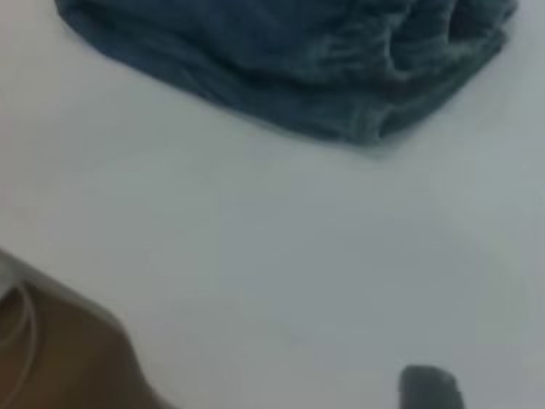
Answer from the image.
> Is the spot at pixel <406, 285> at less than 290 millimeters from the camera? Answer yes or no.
no
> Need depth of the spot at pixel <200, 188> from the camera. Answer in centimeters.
About 51.4 centimeters from the camera.
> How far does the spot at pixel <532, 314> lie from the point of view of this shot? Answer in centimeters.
Looks like 45.5 centimeters.
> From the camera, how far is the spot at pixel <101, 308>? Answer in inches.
Roughly 18.9 inches from the viewpoint.
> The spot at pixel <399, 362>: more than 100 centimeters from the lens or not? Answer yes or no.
no
